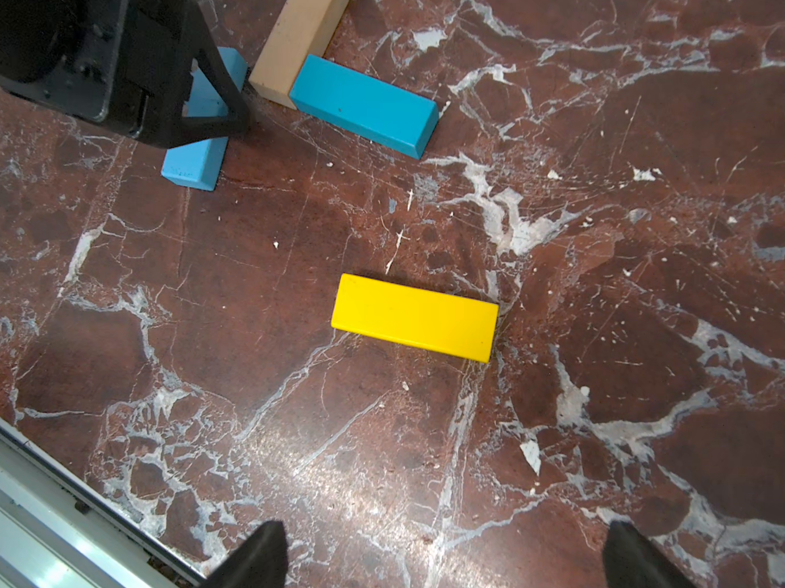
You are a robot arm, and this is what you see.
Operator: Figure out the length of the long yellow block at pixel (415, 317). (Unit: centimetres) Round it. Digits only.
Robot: 9
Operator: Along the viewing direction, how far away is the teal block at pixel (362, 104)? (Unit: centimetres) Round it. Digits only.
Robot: 23
